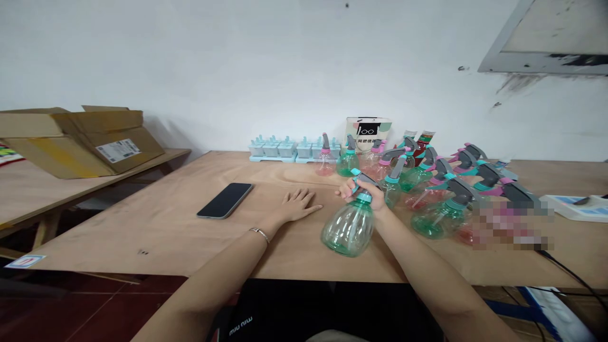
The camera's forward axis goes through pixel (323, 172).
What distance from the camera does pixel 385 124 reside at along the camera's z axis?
0.551 meters

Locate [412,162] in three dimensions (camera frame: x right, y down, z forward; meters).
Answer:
(0.316, -0.049, 0.525)

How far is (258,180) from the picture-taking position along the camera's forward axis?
0.530 meters

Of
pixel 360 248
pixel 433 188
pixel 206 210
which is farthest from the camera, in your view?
pixel 206 210

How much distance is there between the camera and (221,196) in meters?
0.446

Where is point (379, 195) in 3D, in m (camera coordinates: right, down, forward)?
(0.105, 0.055, 0.276)

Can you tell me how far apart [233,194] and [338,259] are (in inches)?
14.67

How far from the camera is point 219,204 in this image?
1.370ft

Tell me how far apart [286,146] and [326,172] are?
0.739ft

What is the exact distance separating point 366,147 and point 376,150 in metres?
0.095

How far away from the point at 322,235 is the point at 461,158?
45.5cm

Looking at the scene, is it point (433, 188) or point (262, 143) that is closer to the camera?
point (433, 188)

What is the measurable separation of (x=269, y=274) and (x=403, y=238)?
0.862 ft

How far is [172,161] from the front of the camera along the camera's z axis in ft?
2.623

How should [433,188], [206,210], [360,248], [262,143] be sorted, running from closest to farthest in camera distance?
[360,248], [433,188], [206,210], [262,143]

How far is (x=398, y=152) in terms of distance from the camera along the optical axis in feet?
1.374

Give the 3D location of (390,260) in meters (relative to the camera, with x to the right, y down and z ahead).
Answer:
(0.135, 0.235, 0.298)

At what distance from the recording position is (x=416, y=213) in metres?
0.403

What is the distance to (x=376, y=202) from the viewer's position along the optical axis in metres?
0.280

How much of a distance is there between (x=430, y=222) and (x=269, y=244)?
395mm

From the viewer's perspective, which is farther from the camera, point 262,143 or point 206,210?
point 262,143

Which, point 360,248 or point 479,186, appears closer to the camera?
point 360,248

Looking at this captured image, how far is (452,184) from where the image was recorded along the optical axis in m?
0.283
